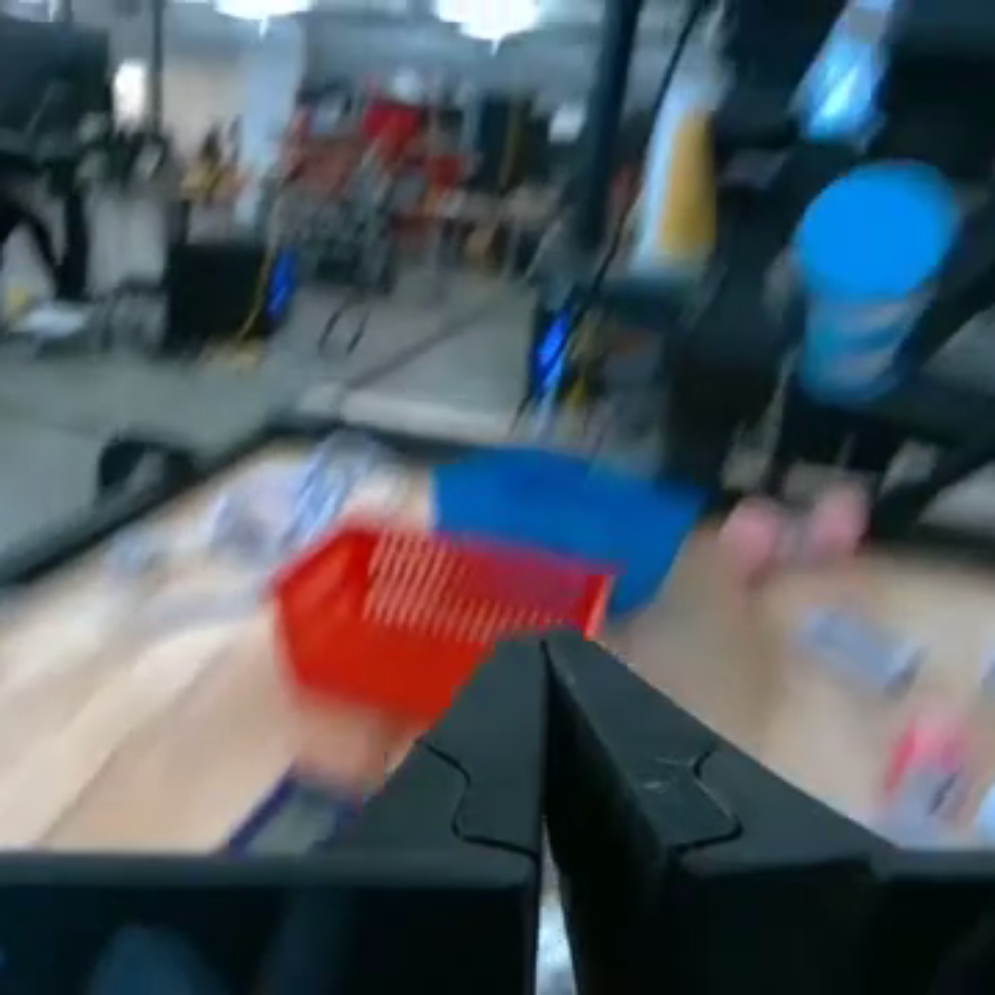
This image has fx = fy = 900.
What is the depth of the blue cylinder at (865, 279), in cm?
28.0
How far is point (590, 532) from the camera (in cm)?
52.9
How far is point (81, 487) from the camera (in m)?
2.864
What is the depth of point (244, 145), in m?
4.949
